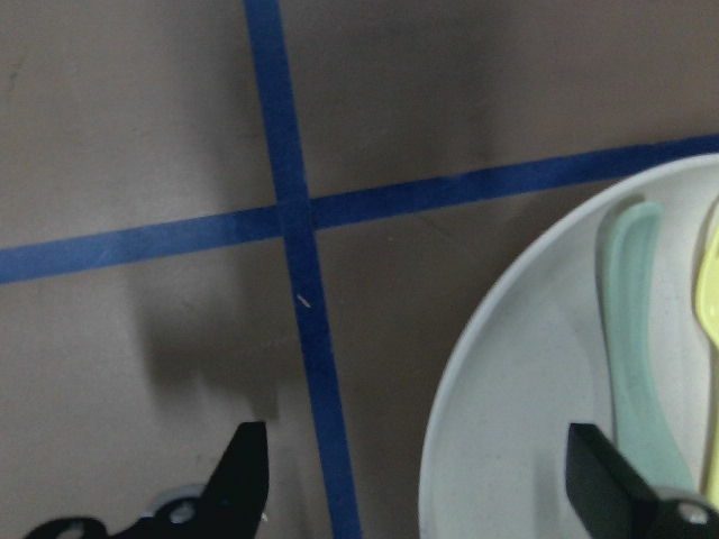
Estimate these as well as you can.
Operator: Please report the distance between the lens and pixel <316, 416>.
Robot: 18.0 cm
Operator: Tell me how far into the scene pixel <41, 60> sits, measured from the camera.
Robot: 14.8 cm
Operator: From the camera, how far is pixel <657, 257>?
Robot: 18.8 cm
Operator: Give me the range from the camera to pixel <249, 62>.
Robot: 15.9 cm
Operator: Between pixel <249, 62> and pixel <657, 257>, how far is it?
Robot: 15.6 cm
